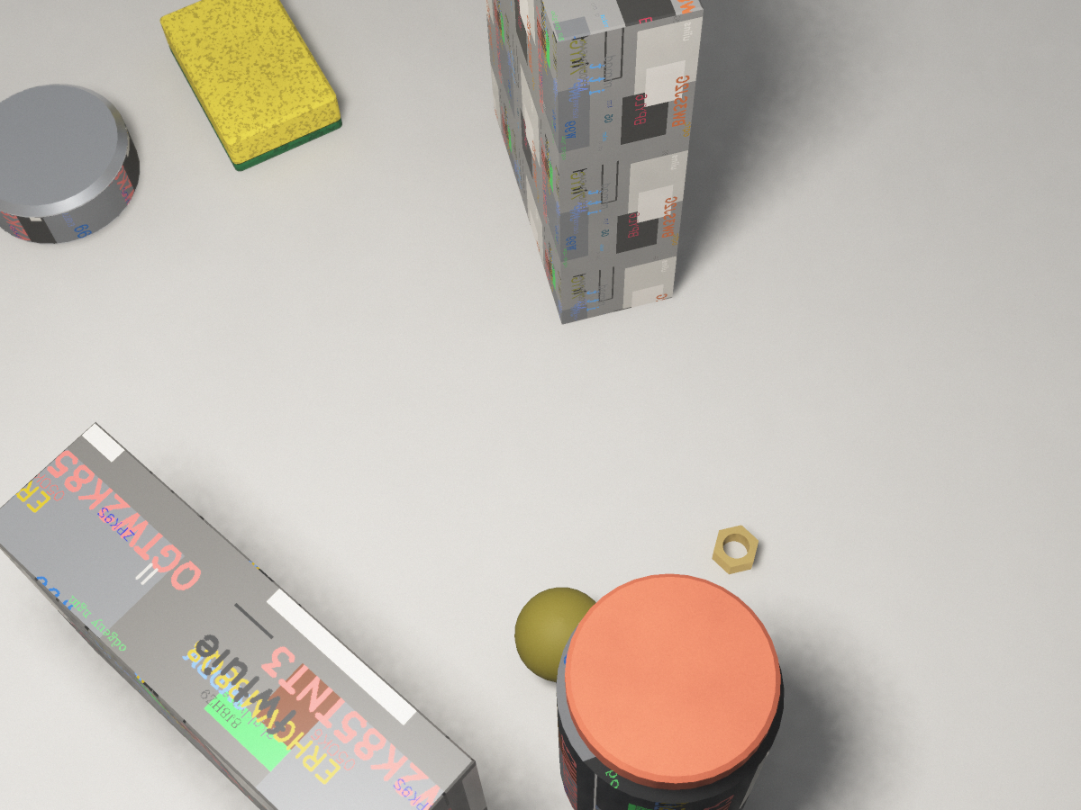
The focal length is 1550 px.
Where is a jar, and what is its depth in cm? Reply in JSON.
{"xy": [667, 698], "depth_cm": 56.8}
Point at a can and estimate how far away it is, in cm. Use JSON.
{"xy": [63, 164], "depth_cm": 80.5}
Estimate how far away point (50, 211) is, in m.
0.795
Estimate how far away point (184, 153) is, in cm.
84.9
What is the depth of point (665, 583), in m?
0.588
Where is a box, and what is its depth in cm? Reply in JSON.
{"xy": [598, 139], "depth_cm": 65.9}
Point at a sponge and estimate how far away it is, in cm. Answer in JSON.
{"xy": [251, 76], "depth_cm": 83.6}
